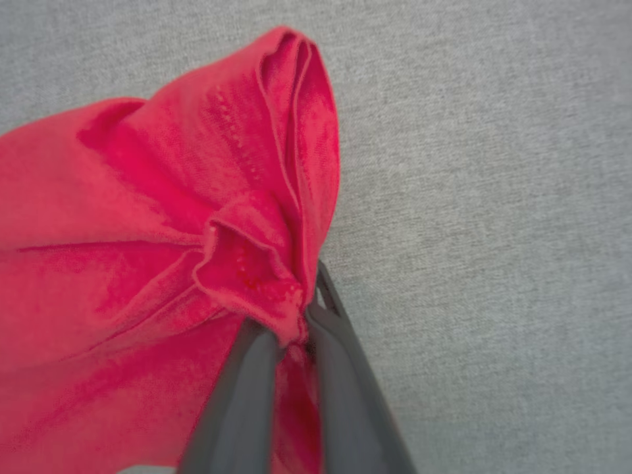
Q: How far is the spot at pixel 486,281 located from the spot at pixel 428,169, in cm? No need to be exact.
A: 5
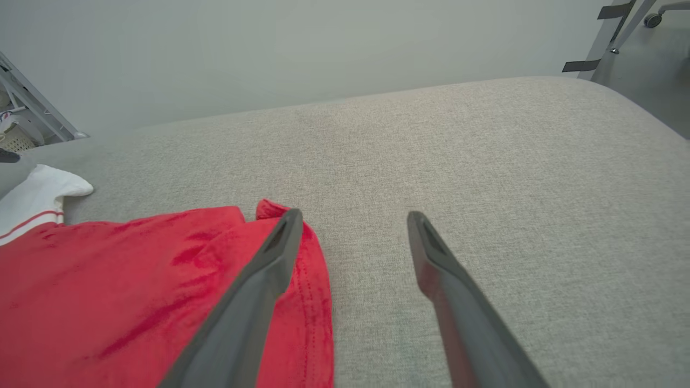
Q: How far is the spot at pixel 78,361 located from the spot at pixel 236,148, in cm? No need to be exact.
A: 20
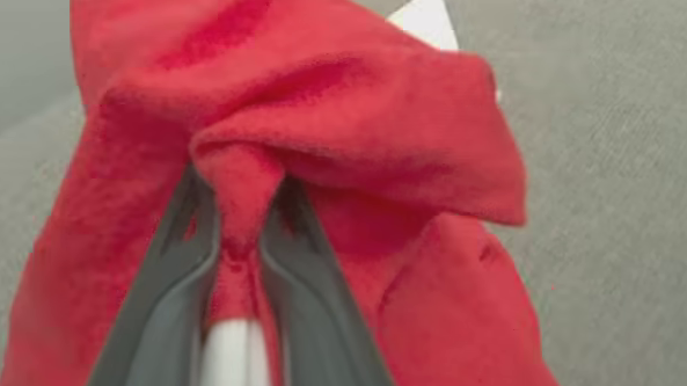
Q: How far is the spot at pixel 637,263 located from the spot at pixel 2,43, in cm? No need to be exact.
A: 46
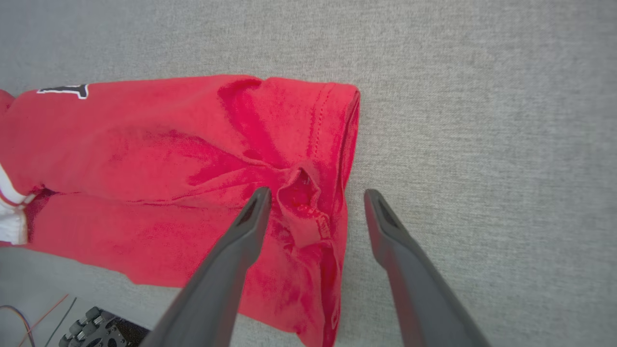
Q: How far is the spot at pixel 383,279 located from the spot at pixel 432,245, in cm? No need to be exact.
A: 3
